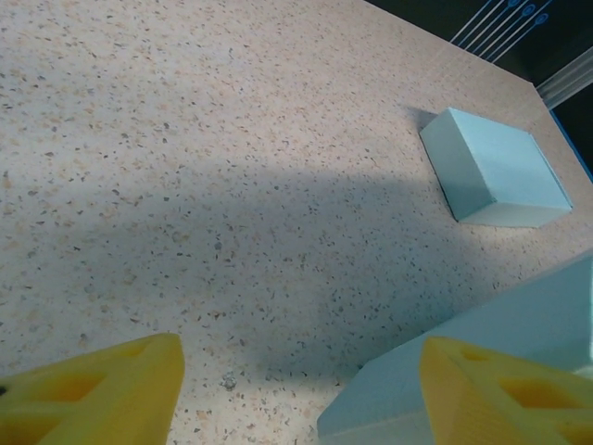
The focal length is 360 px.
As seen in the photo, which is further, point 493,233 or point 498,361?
point 493,233

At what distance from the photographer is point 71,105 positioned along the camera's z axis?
198 mm

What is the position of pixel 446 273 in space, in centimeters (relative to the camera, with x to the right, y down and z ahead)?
(12.2, 4.2, 29.4)

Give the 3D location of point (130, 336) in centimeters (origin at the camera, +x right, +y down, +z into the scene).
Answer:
(-7.5, 5.2, 16.2)

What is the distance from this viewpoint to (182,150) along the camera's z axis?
0.221 meters

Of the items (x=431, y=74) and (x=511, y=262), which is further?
(x=431, y=74)

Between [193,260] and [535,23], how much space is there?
640mm

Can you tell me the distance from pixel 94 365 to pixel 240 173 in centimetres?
17.4

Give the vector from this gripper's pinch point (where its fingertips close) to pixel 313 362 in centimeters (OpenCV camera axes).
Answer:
(0.8, 4.4, 10.8)

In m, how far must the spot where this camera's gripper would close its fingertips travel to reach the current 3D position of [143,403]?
0.038

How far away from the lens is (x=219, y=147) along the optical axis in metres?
0.236

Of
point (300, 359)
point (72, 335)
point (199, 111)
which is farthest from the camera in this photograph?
point (199, 111)

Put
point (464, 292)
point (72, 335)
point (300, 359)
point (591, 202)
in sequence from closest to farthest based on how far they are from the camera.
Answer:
point (72, 335) → point (300, 359) → point (464, 292) → point (591, 202)

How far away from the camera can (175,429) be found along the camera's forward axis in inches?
6.10

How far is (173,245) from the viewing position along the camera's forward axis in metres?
0.192

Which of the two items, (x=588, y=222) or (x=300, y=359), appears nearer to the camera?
(x=300, y=359)

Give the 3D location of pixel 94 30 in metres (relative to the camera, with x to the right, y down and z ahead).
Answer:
(-0.130, -0.123, 0.229)

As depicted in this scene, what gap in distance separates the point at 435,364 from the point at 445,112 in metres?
0.315

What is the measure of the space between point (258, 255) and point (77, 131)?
12.0 centimetres

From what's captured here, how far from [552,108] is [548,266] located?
0.457 m

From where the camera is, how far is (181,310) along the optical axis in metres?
0.179

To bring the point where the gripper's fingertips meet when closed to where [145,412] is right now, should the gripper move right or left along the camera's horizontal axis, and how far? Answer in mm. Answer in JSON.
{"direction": "left", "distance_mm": 33}

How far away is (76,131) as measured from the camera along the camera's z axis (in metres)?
0.193

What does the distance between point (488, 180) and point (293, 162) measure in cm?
17.8

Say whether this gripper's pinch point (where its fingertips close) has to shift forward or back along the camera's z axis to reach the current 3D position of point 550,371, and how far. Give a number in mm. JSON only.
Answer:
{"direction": "back", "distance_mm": 23}

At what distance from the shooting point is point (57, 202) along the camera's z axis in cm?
17.3

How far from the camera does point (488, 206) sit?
31.1cm
